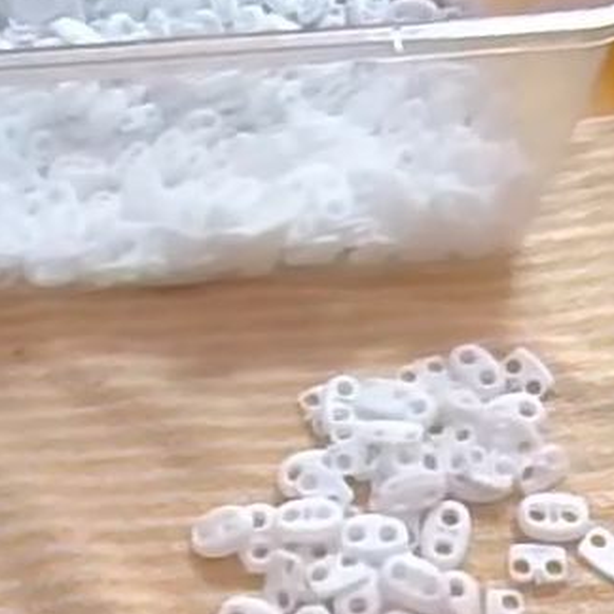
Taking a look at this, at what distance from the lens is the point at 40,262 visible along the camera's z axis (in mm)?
405

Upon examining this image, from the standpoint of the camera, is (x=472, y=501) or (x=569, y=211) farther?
(x=569, y=211)

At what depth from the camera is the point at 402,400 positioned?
0.38 meters

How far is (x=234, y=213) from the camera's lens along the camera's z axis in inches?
15.74

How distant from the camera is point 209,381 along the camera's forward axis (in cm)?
41.0

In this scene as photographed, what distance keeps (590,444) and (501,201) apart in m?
0.09

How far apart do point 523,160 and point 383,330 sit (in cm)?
7.9

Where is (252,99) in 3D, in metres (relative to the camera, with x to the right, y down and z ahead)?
(-0.022, -0.084, 0.461)

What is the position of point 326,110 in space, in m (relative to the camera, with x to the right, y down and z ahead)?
(0.008, -0.077, 0.445)

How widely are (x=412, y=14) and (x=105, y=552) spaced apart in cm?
25.0

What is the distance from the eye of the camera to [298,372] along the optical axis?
41.1 cm

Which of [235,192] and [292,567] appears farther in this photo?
[235,192]

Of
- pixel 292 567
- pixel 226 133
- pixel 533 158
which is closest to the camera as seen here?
pixel 292 567

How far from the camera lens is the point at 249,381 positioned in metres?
0.41

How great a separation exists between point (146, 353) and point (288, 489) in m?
0.08

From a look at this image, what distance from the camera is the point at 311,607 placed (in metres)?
0.35

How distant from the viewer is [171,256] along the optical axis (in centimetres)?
40.3

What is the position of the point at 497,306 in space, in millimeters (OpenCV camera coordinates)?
(69, 0, 413)

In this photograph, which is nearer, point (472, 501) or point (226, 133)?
point (472, 501)

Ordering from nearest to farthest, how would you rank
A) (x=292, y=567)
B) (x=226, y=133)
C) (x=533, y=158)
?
(x=292, y=567) < (x=533, y=158) < (x=226, y=133)

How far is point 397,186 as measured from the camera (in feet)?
1.31

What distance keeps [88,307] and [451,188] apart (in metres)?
0.14

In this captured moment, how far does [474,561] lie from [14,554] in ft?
0.49
